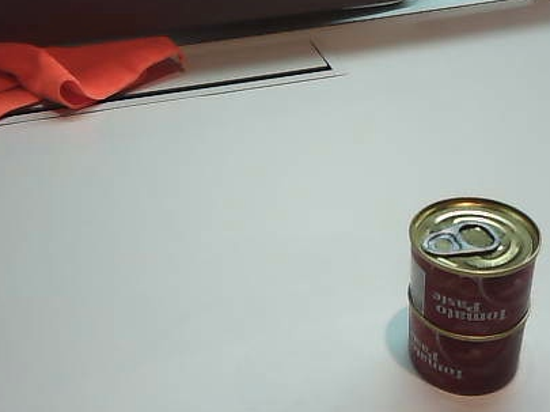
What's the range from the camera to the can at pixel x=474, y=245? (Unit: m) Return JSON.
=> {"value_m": 0.255}
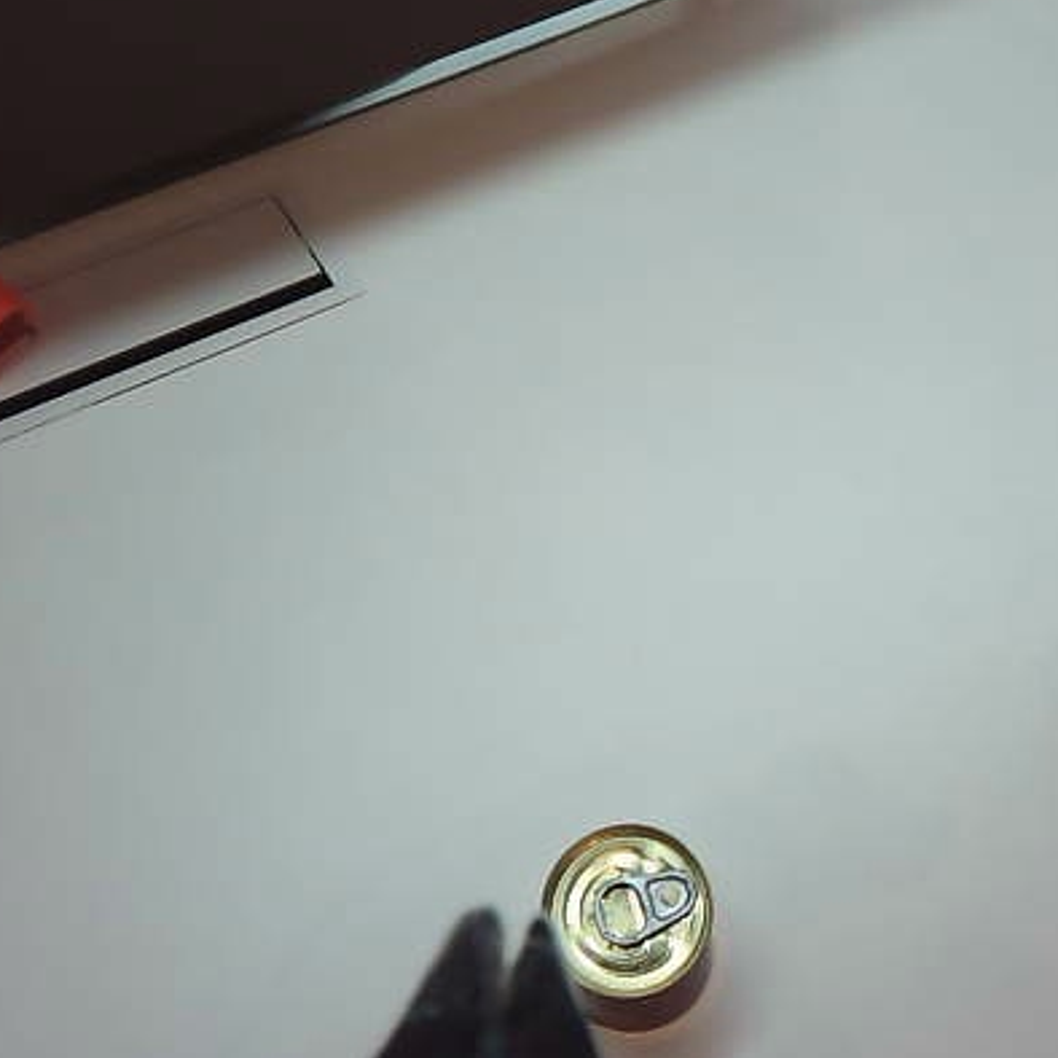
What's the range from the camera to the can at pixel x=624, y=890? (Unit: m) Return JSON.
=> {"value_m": 0.355}
